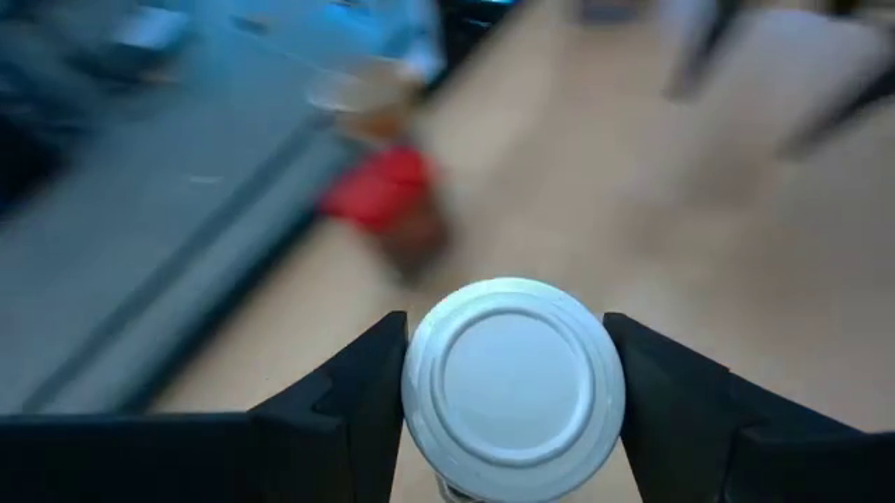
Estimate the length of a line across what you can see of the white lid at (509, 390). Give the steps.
True span ≈ 4.4 cm
Opposite edges: (402, 390), (624, 390)
Apparent span = 624 - 402 = 222 px
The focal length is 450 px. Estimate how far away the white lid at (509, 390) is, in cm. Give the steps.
Distance from the camera = focal length × true span / apparent span = 450 × 4.4 / 222 = 8.9 cm
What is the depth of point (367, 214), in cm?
28.9
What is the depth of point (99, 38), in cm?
221.4
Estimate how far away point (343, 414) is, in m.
0.06
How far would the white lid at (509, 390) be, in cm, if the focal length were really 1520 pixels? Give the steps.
Distance from the camera = focal length × true span / apparent span = 1520 × 4.4 / 222 = 30.1 cm
